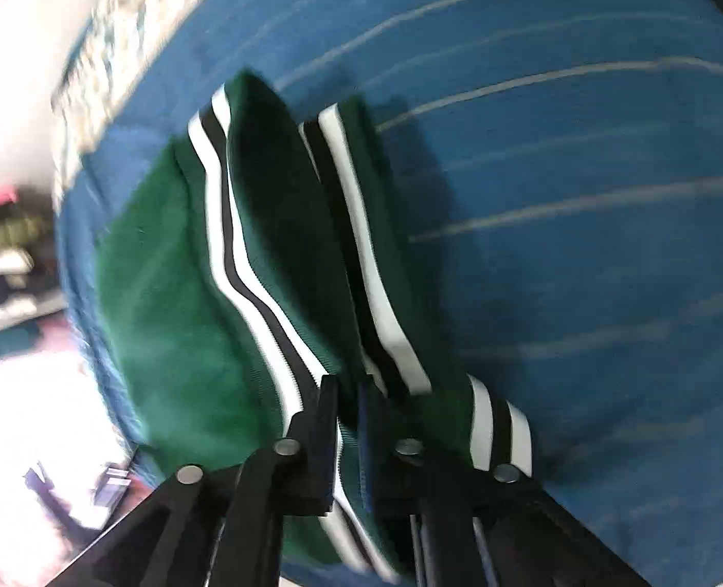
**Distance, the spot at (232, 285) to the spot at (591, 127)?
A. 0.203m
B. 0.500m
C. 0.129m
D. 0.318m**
A

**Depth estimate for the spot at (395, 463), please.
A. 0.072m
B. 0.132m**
A

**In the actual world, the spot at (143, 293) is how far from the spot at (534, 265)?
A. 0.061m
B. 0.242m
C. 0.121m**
B

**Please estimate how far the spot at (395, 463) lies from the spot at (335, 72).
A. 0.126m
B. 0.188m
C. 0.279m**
B

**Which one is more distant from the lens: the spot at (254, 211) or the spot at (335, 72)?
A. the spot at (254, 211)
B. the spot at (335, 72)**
B

